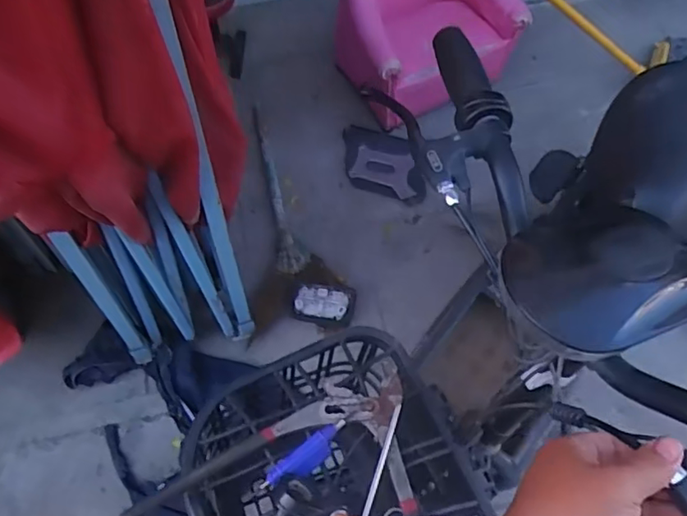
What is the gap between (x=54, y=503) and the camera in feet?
4.298

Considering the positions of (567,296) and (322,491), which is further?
(322,491)

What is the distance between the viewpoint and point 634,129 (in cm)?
86.2

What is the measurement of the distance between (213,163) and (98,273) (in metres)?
0.370

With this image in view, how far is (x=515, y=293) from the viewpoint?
16.47 inches

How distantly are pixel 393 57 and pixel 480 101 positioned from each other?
119.7 centimetres

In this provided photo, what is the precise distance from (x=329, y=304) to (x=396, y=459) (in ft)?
3.027

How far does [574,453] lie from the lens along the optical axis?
0.352 meters

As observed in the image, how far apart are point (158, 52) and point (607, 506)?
2.022 feet

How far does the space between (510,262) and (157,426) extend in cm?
115.3

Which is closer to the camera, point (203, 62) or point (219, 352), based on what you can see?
point (203, 62)

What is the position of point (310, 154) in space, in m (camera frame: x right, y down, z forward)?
(-0.102, -0.320, 1.801)

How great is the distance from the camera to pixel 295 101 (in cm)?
189.5

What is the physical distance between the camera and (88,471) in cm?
133.8

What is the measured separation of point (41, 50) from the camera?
55.4cm

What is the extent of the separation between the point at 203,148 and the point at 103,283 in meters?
0.427

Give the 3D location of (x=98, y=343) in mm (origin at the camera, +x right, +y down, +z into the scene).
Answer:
(-634, 222, 1491)

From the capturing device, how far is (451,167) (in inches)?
19.82

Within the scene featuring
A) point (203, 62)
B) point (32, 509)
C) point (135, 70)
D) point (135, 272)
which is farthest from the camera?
point (32, 509)

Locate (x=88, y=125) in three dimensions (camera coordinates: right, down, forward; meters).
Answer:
(-0.285, -0.148, 0.642)

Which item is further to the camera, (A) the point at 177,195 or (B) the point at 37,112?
(A) the point at 177,195

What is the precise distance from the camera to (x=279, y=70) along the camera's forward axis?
6.524 feet

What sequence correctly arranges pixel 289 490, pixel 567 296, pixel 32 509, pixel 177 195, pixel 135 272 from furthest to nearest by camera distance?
pixel 32 509 > pixel 135 272 > pixel 177 195 > pixel 289 490 > pixel 567 296
